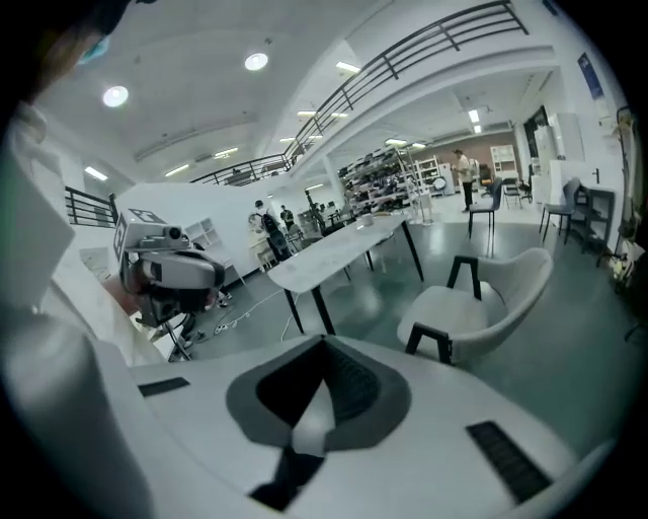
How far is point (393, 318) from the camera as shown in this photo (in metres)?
1.234

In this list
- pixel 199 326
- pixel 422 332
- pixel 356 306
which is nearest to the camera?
pixel 422 332

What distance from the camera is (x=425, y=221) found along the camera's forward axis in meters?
2.933

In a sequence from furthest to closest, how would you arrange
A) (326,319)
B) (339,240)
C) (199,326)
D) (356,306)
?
(199,326), (356,306), (339,240), (326,319)

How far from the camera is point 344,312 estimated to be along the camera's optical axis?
1.518m

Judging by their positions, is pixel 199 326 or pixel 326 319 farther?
pixel 199 326

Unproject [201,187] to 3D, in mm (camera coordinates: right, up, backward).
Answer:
(-3124, 1860, -3083)

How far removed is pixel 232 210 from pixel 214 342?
3.173 meters

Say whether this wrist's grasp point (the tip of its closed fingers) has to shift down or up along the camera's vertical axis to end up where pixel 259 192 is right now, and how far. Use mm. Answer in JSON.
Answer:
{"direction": "up", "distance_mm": 1997}

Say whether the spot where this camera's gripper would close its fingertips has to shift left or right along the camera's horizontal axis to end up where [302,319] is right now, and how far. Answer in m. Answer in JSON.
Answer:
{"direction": "left", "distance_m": 0.245}

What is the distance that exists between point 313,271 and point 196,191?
4.224 m

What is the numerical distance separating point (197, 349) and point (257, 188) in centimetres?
408.4

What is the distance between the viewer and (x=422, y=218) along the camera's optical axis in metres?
3.057

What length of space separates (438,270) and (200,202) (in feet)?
16.110

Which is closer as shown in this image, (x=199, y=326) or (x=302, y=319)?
(x=302, y=319)

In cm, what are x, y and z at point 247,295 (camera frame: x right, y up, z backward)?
(-148.5, -68.5, -274.1)

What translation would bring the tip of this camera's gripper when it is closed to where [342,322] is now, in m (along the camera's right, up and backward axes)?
(0.180, -0.550, -1.298)

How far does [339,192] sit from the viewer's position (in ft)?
12.690

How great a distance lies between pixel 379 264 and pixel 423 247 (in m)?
0.745

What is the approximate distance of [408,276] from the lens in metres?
1.653

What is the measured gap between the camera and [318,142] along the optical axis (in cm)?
350.3

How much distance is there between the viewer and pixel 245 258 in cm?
368.1

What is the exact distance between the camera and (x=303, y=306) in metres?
1.870

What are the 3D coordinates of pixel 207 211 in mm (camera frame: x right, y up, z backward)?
(-2922, 1209, -3181)

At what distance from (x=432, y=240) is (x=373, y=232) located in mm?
1722

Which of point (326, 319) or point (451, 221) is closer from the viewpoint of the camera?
point (326, 319)

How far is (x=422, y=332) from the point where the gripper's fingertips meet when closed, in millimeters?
527
